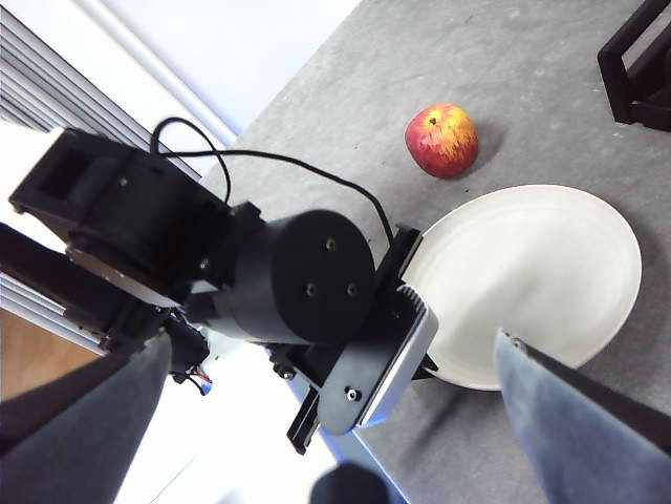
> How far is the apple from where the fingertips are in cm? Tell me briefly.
38 centimeters, roughly.
